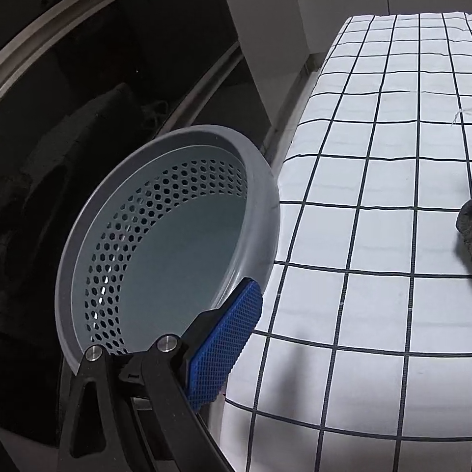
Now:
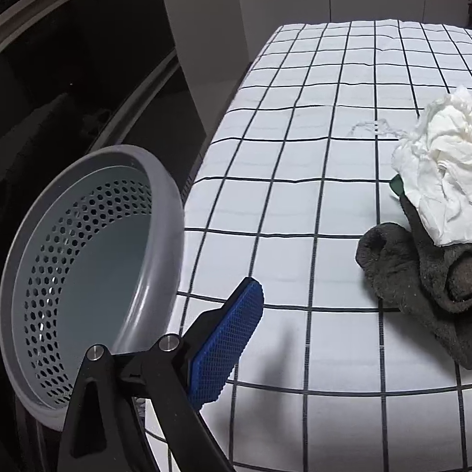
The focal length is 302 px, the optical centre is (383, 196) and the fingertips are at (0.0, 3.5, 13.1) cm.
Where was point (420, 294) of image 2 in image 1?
out of view
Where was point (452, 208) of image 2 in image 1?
out of view
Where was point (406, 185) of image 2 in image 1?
out of view
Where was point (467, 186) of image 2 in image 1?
out of view
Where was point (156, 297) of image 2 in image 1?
[254, 265]
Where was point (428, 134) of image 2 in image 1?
out of view
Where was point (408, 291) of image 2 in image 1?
out of view
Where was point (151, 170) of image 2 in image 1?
[240, 146]
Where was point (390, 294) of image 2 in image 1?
out of view
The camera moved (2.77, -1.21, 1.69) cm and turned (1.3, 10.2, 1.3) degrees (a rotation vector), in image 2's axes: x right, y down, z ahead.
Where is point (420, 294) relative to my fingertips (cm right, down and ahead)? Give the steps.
Same point in image 1: out of view, so can't triangulate
Depth ≈ 13.1 cm
Right of the camera ≈ 1.7 cm
Down from the camera ≈ 4.4 cm
From the fingertips = (right, down, depth) − fingertips = (1.7, 4.4, 13.1) − (0.0, 3.5, 13.1) = (1.7, 0.9, 0.0) cm
Between the fingers? yes
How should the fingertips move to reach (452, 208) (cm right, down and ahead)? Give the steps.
Same point in image 1: out of view, so can't triangulate
Depth ≈ 13.8 cm
Right of the camera = (x − centre x) × depth / focal length = (452 − 383) × 13.8 / 302 = 3.2 cm
Down from the camera = (y − centre y) × depth / focal length = (208 − 196) × 13.8 / 302 = 0.5 cm
From the fingertips = (right, down, depth) − fingertips = (3.2, 0.5, 13.8) − (0.0, 3.5, 13.1) = (3.2, -3.0, 0.7) cm
Between the fingers? no
